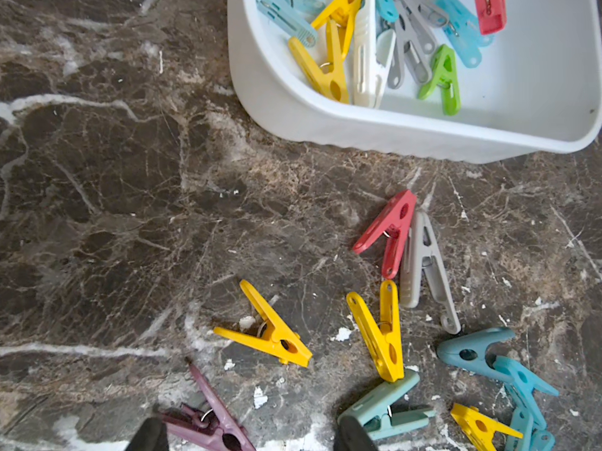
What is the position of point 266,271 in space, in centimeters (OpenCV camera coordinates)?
(-2.1, 2.5, 21.1)

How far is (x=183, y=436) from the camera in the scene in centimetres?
16.8

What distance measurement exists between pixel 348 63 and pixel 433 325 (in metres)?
0.174

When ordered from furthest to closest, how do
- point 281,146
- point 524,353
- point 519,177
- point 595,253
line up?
point 595,253
point 519,177
point 524,353
point 281,146

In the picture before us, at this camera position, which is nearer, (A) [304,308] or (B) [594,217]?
(A) [304,308]

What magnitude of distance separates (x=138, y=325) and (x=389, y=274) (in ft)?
0.502

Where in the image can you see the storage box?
(408,145)

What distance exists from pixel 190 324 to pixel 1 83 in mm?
146

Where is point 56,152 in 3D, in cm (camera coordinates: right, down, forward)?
(-12.2, -3.4, 16.6)

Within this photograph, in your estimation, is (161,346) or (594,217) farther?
(594,217)

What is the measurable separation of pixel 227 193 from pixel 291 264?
5.5 centimetres

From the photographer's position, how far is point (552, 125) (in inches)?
10.89

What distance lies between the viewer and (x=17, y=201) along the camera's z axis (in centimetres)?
15.6

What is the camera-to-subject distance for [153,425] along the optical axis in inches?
3.28

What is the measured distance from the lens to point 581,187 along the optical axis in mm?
358

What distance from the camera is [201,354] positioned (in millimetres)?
187

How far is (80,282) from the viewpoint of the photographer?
16.4 cm

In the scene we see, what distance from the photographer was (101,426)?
161mm
